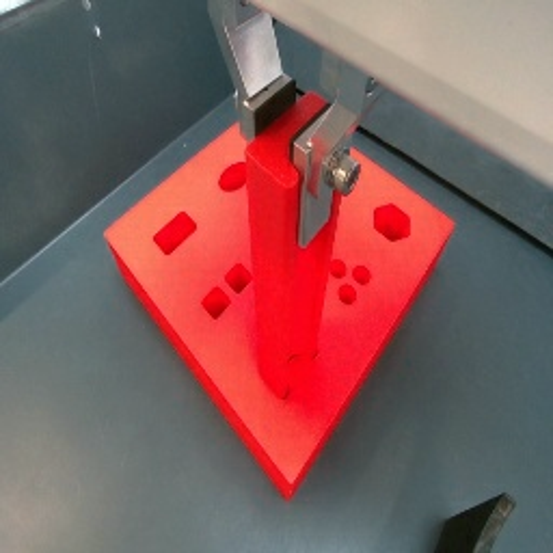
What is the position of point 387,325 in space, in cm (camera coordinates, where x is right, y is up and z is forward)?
(9.0, -2.8, 25.6)

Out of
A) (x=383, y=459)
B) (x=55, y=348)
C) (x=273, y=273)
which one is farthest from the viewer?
(x=55, y=348)

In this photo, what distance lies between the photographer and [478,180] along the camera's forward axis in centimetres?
37.1

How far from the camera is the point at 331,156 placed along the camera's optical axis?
4.50 inches

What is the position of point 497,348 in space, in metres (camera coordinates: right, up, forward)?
(0.205, -0.049, 0.301)

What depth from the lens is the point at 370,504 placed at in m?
0.25

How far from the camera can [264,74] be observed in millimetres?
125

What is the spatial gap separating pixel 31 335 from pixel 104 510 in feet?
0.49

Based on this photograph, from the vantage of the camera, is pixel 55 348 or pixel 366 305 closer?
pixel 366 305

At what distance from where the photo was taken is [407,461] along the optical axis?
10.21 inches

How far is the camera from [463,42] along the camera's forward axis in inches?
2.41

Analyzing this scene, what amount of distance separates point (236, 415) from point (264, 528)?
6.6cm

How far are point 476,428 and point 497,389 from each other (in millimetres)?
37

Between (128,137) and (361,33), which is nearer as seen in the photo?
(361,33)

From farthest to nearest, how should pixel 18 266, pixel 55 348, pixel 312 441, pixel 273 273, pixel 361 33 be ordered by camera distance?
1. pixel 18 266
2. pixel 55 348
3. pixel 312 441
4. pixel 273 273
5. pixel 361 33

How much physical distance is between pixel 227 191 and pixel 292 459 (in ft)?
0.70

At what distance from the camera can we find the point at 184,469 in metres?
0.26

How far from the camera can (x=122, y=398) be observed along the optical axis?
0.926 feet

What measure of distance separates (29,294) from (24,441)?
0.377 feet

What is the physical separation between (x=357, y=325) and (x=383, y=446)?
7.6 cm

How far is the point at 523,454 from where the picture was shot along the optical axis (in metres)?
0.26

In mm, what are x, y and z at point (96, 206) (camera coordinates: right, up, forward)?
(-201, 61, 386)

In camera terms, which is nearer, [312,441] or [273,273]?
[273,273]
